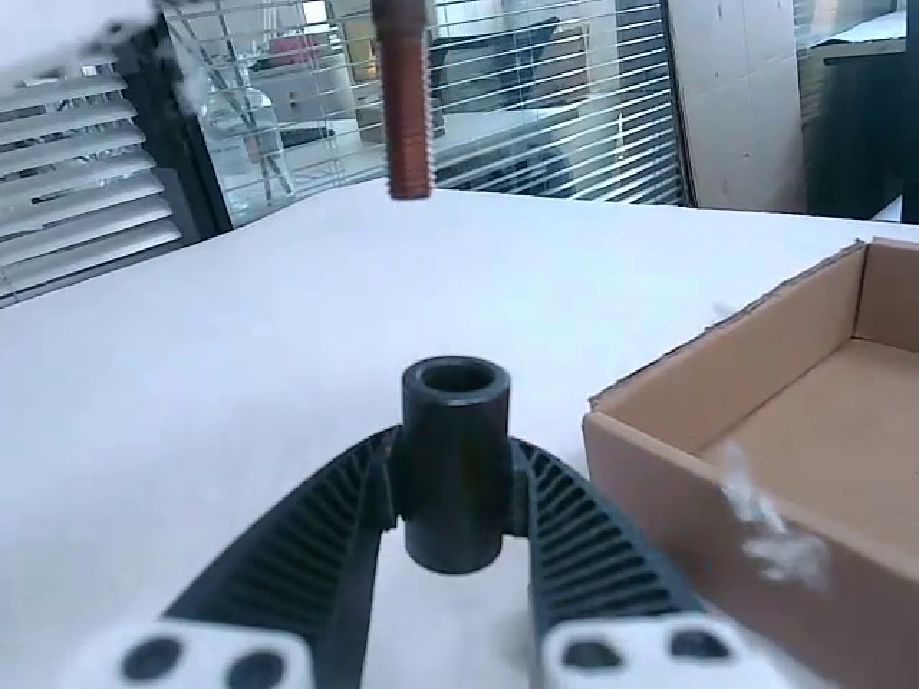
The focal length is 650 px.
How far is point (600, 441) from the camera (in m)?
0.180
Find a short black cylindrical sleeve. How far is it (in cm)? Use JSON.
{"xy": [455, 409], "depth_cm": 10.7}
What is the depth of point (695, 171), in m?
1.149
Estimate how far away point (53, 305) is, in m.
0.457
